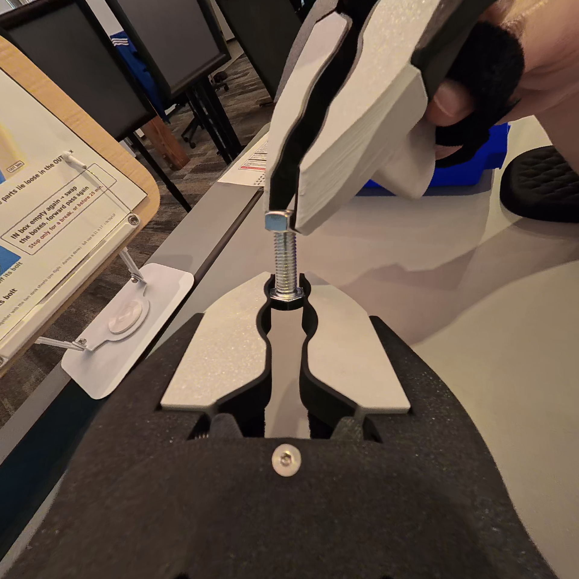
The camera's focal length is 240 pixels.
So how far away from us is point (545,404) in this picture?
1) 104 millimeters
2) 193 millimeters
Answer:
2
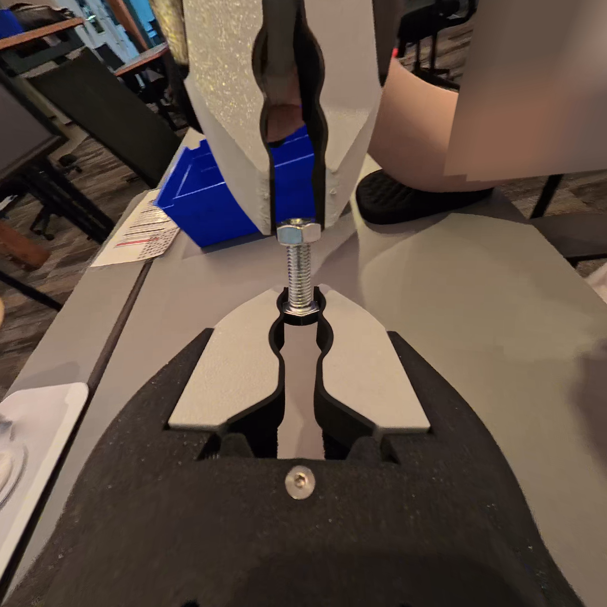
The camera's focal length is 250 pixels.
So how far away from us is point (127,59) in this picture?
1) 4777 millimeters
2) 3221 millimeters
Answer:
1
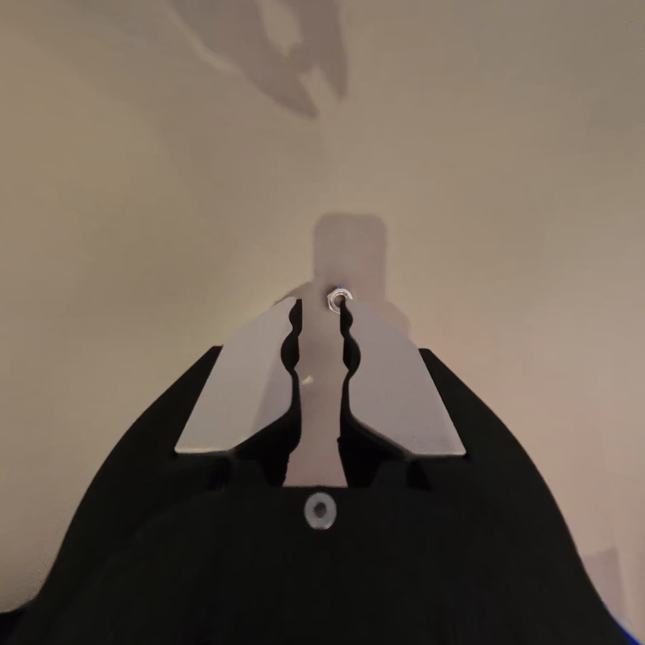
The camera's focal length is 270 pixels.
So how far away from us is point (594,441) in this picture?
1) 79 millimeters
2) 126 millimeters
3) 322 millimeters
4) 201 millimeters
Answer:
4
